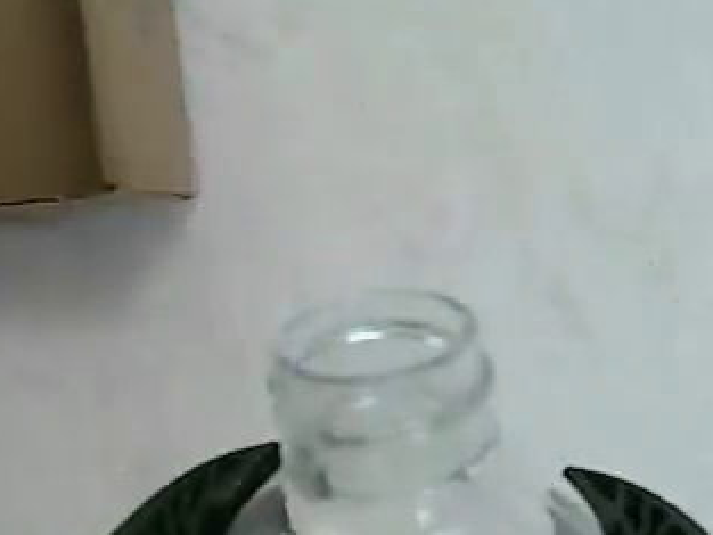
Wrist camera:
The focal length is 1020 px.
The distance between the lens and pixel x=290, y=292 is 26.1 cm.
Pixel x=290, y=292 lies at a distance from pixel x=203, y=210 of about 3.0 cm.
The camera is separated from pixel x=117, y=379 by 26.9 cm.
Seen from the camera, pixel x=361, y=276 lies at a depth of 25.9 cm.
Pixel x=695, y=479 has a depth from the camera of 24.9 cm.
